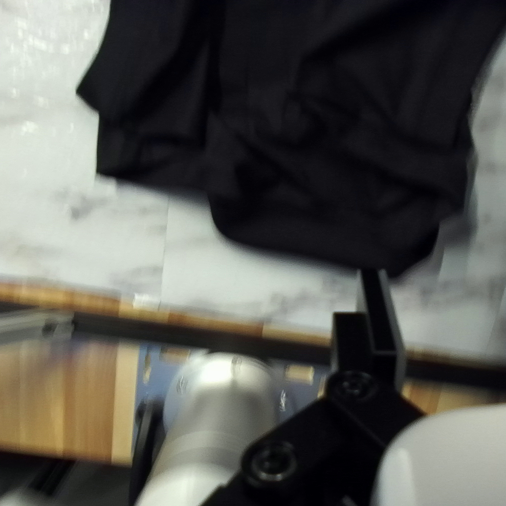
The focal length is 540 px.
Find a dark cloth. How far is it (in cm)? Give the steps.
Location: (283, 104)
Edge pixels: (98, 137), (469, 137)
Apparent span = 469 - 98 = 371 px
Real span ~ 29.9 cm
Distance = focal length * real span / apparent span = 540 * 29.9 / 371 = 43.5 cm
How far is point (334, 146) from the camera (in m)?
0.437
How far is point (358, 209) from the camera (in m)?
0.452
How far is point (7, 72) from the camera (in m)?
0.437
